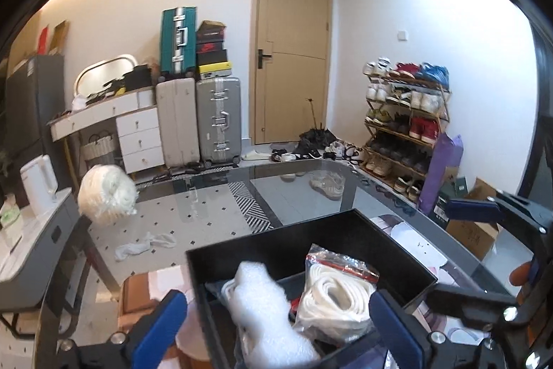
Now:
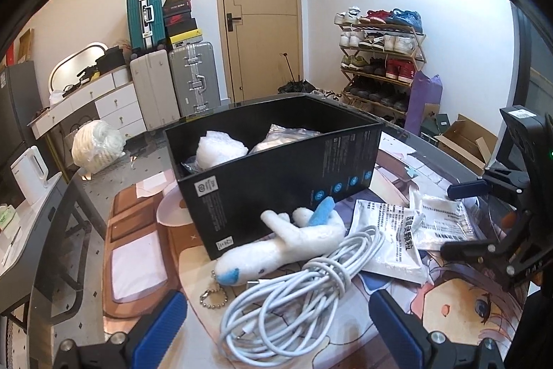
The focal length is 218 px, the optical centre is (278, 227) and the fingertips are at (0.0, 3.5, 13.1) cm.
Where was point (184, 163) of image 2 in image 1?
[208, 285]
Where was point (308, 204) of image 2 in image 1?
[346, 364]
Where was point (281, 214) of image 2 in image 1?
out of view
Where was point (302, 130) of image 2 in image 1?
[345, 261]
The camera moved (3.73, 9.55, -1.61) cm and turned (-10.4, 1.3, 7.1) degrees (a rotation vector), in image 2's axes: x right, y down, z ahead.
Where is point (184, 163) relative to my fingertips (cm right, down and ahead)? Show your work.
Match in image 1: (208, 285)
Lens distortion: too large to triangulate
Depth ≈ 20.9 cm
Right of the camera ≈ -10.0 cm
Down from the camera ≈ -6.8 cm
From the fingertips = (right, down, depth) - fingertips = (-10.0, -6.8, 20.9) - (0.0, 3.5, 13.1) = (-10.0, -10.3, 7.8) cm
Between the fingers? no
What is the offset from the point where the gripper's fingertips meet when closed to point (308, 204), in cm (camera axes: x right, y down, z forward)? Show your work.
Match in image 1: (346, 364)
Lens distortion: too large to triangulate
Depth ≈ 18.1 cm
Right of the camera = (x - centre x) * depth / focal length = (308 - 278) * 18.1 / 218 = 2.5 cm
Down from the camera = (y - centre y) * depth / focal length = (204 - 227) * 18.1 / 218 = -1.9 cm
From the fingertips = (right, down, depth) - fingertips = (2.5, -1.9, 18.1) - (0.0, 3.5, 13.1) = (2.5, -5.4, 5.0) cm
Between the fingers? no
